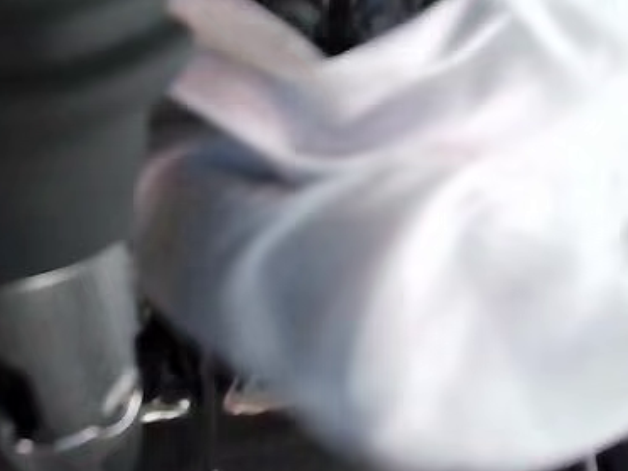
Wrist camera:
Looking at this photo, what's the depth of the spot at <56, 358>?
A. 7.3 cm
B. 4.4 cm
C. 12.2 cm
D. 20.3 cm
A. 7.3 cm
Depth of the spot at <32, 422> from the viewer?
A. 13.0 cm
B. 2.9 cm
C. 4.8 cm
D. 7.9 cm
D. 7.9 cm
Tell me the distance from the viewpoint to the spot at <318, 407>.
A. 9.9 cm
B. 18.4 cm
A. 9.9 cm
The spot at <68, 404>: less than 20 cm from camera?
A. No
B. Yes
B. Yes
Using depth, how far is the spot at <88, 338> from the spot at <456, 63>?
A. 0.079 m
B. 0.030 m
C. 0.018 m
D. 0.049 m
A. 0.079 m
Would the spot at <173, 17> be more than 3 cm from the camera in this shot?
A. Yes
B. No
A. Yes
